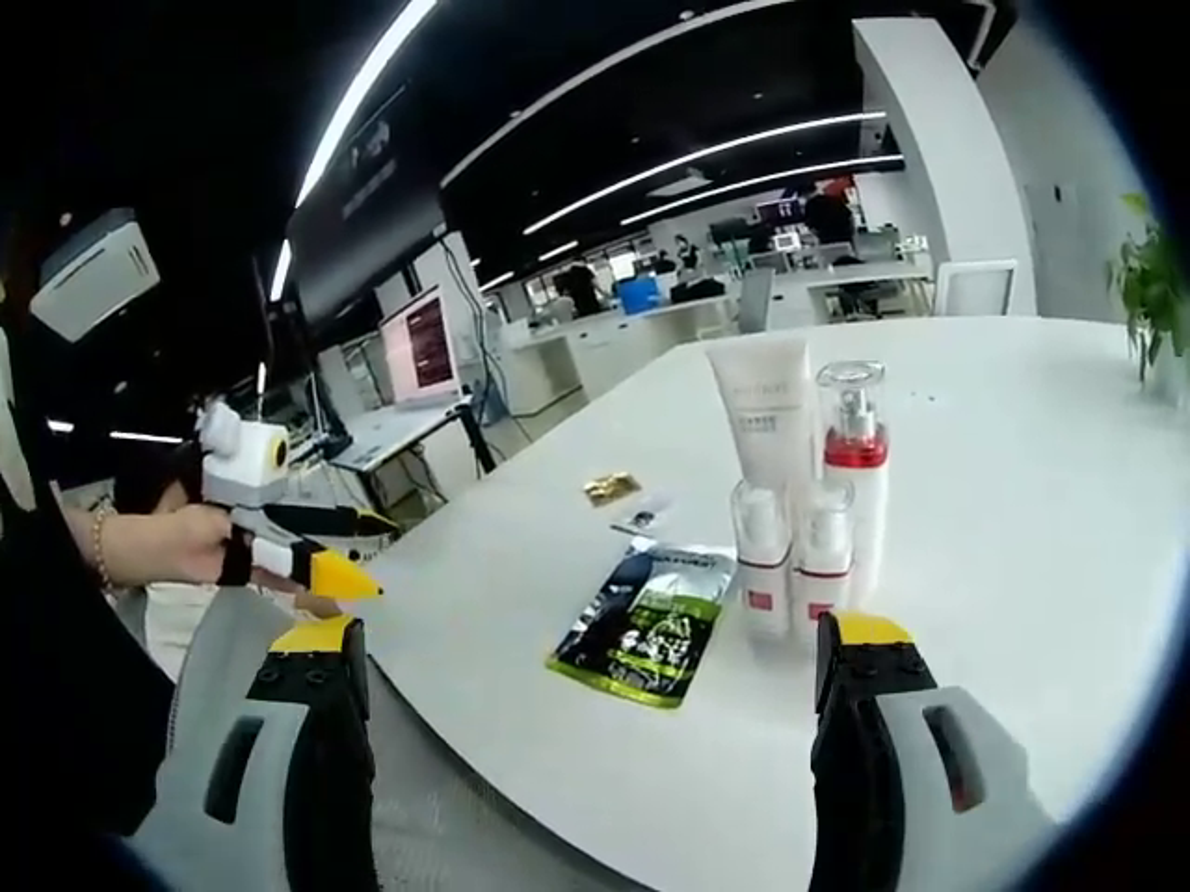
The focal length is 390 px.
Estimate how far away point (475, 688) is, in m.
0.27
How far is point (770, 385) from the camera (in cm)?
19.9
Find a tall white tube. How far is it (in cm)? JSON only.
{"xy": [765, 420], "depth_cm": 20.9}
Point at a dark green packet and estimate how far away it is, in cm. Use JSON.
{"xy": [647, 625], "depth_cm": 27.7}
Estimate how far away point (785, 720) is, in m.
0.17
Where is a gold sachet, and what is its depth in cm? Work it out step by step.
Pixel: (612, 491)
Endpoints: (587, 496), (634, 480)
Size in the image = √((634 − 587)² + (496 − 480)²) = 50 px
Physical size ≈ 6.6 cm
Distance = focal length × physical size ÷ size in the image = 390 × 6.6 ÷ 50 = 51.5 cm
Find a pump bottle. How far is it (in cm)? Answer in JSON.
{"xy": [856, 452], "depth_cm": 17.4}
